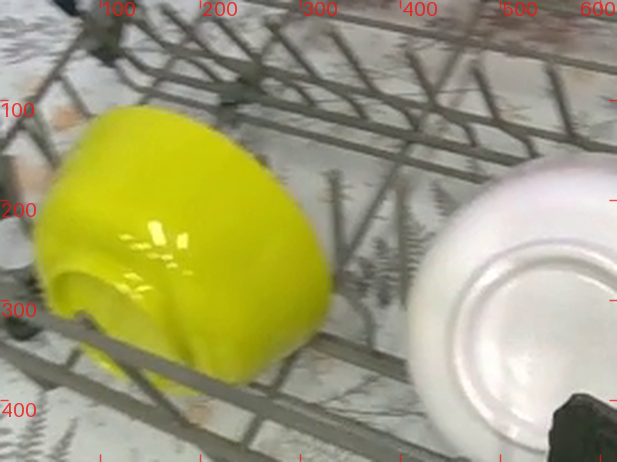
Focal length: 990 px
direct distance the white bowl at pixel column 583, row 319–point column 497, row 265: 2.8 cm
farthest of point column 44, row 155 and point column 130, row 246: Point column 44, row 155
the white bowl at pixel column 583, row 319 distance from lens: 27.1 cm
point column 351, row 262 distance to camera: 44.3 cm
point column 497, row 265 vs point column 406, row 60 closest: Point column 497, row 265
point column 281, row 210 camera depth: 31.9 cm
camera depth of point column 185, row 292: 30.5 cm
